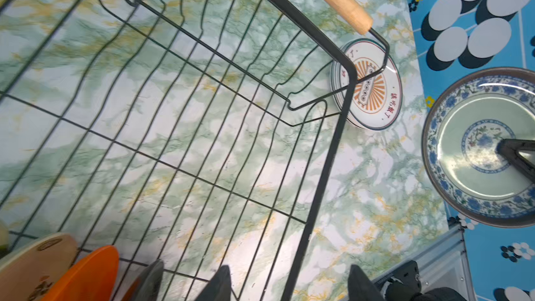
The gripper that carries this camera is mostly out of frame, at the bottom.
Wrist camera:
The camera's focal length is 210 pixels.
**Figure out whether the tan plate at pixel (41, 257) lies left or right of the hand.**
For the tan plate at pixel (41, 257), it's left.

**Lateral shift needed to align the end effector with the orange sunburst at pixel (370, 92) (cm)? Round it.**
Best guess: 18 centimeters to the right.

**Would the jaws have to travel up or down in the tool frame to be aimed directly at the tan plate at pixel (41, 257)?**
Shift down.

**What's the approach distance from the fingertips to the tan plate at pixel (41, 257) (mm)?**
88 millimeters from the fingertips.

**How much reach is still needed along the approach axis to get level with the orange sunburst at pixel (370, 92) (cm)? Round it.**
Around 40 centimeters to go.

